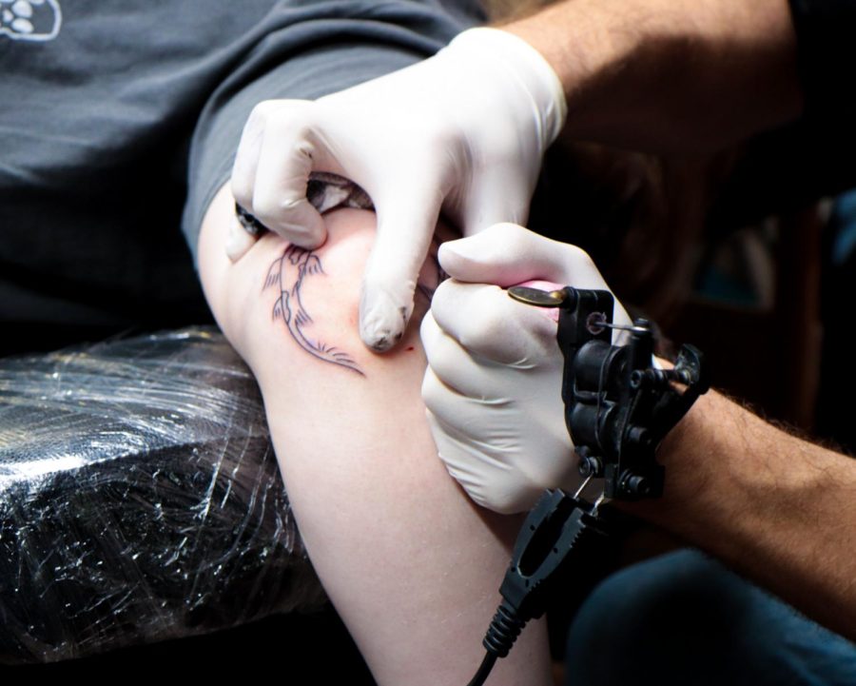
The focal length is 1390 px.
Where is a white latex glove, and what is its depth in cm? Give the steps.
Location: (409, 157)
Endpoints: (263, 223), (560, 88)
Size in the image = √((560 - 263)² + (223 - 88)²) = 326 px
Physical size ≈ 16.0 cm
Distance from the camera = focal length × physical size / size in the image = 1390 × 16.0 / 326 = 68.2 cm
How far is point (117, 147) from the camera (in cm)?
79.4
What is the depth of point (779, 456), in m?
0.675
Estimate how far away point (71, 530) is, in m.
0.641
